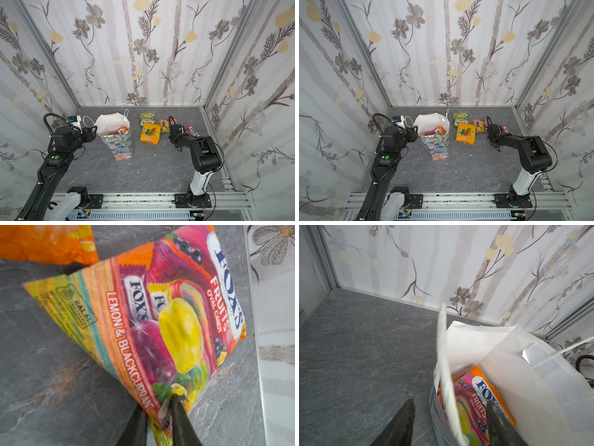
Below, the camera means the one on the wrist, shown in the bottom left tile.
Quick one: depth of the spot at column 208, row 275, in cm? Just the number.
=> 9.8
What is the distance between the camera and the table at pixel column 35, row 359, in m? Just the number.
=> 0.078
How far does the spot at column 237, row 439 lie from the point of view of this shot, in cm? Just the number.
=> 16.0
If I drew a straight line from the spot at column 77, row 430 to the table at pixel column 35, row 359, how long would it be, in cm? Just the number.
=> 4.8
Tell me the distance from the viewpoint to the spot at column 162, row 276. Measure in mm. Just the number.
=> 83
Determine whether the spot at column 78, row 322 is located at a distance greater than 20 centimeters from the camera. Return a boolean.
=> False
